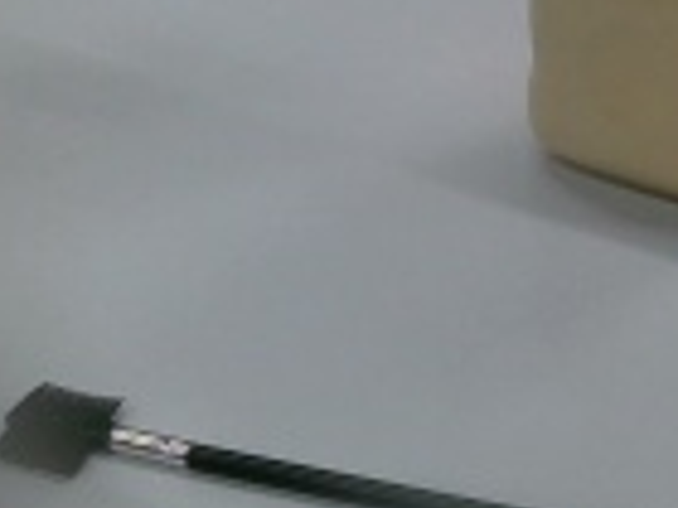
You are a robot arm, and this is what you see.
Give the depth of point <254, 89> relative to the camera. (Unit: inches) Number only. 16.0
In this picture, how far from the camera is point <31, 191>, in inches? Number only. 13.9
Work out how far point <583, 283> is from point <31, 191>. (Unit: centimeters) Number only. 18.4
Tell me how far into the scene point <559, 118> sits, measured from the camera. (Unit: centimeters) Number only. 33.0
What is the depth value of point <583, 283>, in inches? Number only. 11.5
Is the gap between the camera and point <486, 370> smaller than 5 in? No.
